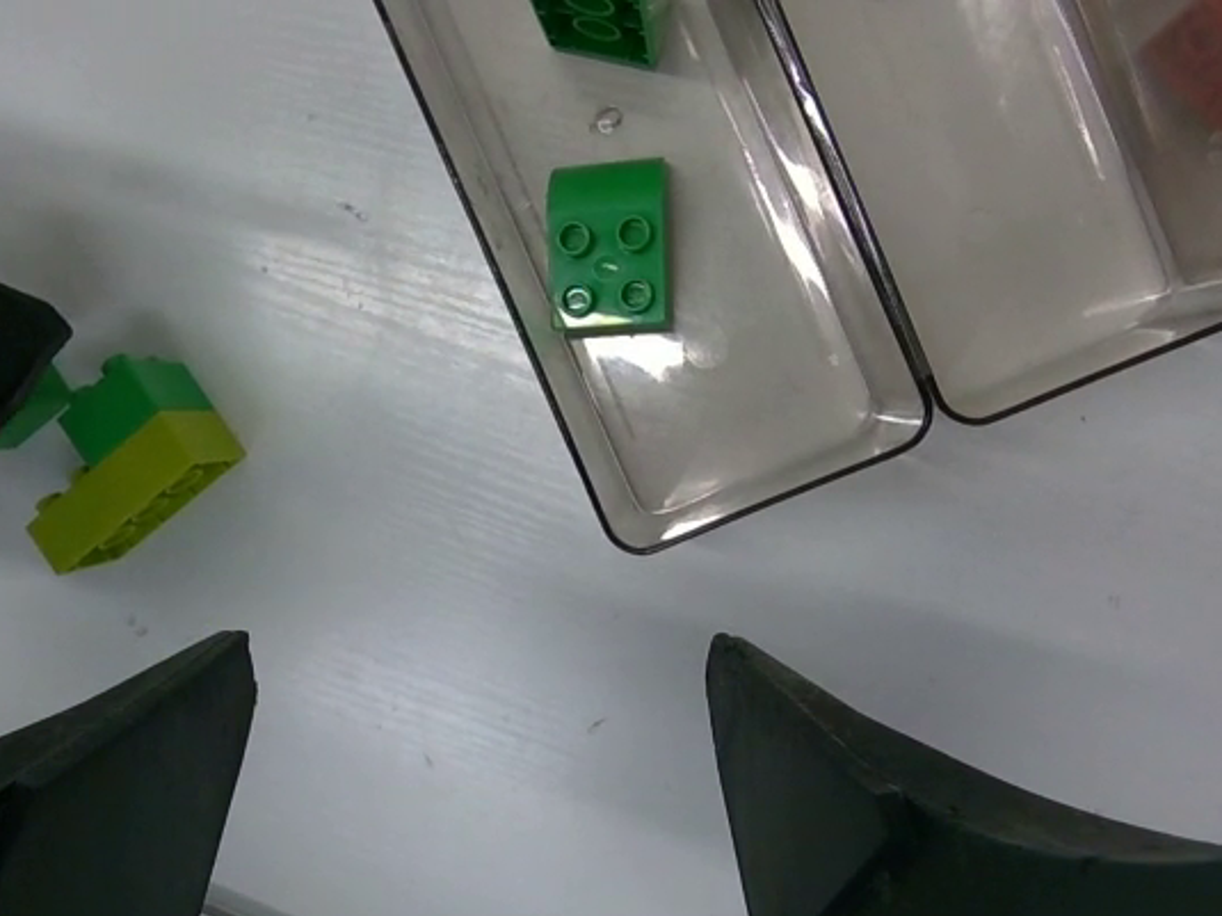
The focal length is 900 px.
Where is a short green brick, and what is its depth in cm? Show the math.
Pixel: (133, 389)
Opposite edges: (65, 429), (187, 371)
Size in pixels = √((187 - 65)² + (429 - 371)²) = 135 px
Real size ≈ 4.1 cm
Depth = focal length × real size / size in pixels = 900 × 4.1 / 135 = 27.3 cm
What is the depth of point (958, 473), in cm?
25.0
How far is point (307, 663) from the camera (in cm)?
30.1
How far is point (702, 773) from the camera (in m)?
0.278
